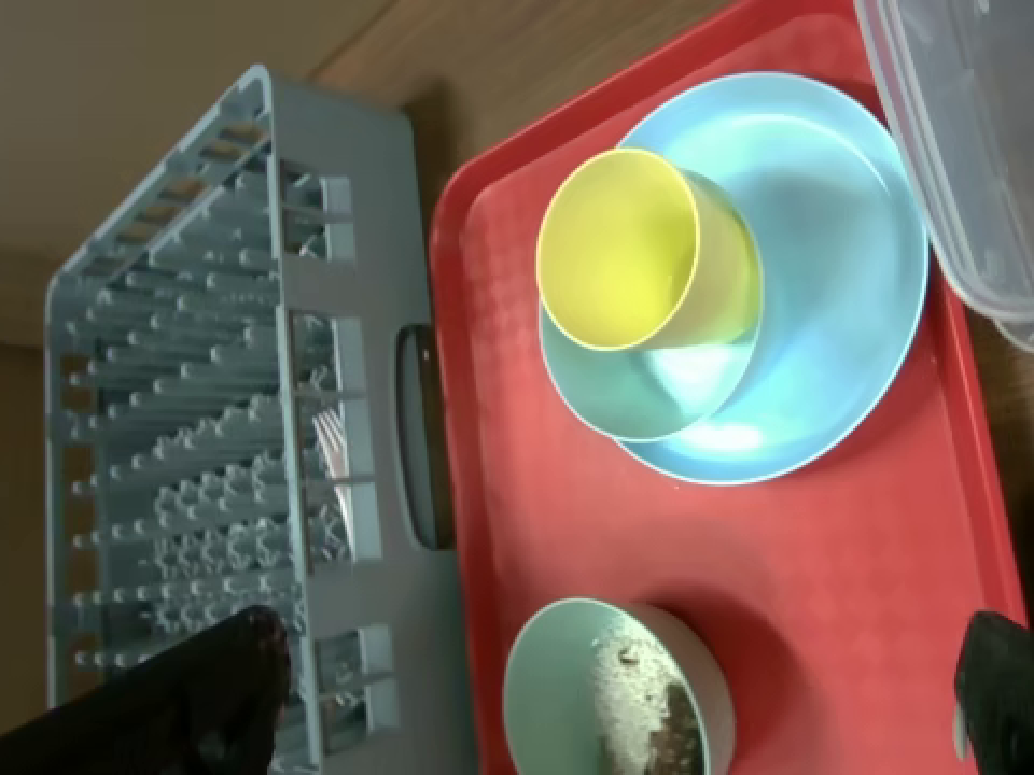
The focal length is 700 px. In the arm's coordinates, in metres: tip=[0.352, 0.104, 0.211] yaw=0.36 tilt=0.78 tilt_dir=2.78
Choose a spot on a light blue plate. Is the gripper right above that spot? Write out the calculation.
Light blue plate: pixel (761, 130)
Where the gripper would land: (960, 504)
Gap right in the image ≈ -0.080 m
Gap up in the image ≈ 0.165 m
Image right, in the arm's axes = (cos(yaw), sin(yaw)) = (cos(0.36), sin(0.36)) = (0.936, 0.352)
Image up, in the arm's axes = (-sin(yaw), cos(yaw)) = (-0.352, 0.936)
Move = gap right × image right + gap up × image up = -0.080 × (0.936, 0.352) + 0.165 × (-0.352, 0.936) = (-0.133, 0.126) m
New position = tip + move = (0.352, 0.104) + (-0.133, 0.126) = (0.219, 0.230) m
Distance to move = √((-0.133)² + 0.126²) = 0.183 m
Lined up (within 0.02 m)? 0.183 ≥ 0.02, so no
